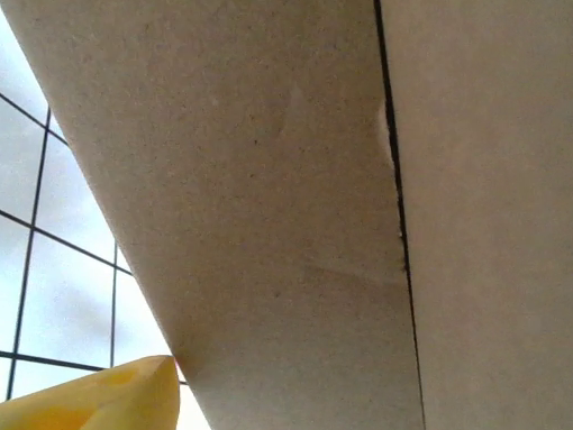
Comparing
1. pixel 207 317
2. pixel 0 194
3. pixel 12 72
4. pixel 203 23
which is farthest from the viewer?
pixel 12 72

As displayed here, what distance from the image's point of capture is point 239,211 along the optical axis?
0.225 feet

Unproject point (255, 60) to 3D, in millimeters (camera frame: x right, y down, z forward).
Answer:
(-4, -20, 56)

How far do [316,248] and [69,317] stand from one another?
1.161 ft

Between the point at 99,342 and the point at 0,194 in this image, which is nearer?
the point at 0,194

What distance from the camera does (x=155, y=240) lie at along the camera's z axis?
0.246 feet

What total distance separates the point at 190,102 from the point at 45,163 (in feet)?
1.258

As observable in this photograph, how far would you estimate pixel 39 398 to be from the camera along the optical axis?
0.239 feet

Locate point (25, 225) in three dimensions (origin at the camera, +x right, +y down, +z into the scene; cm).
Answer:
(-20.3, 0.8, 34.9)

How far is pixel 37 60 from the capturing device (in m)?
0.061

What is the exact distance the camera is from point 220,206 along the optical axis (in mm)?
69

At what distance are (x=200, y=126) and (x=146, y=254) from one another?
0.089 feet

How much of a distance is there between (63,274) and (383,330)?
35.8cm

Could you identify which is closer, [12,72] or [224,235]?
[224,235]

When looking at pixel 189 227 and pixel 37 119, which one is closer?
pixel 189 227

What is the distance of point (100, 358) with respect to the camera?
1.258ft

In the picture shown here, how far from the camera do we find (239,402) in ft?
0.316

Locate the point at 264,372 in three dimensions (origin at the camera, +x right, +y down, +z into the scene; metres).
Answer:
(-0.004, 0.032, 0.089)

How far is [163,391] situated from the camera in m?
0.083

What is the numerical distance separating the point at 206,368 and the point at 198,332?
0.035 ft

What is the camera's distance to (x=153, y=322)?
472 millimetres

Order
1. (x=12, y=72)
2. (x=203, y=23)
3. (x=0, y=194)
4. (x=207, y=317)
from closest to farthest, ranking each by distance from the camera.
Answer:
(x=203, y=23)
(x=207, y=317)
(x=0, y=194)
(x=12, y=72)
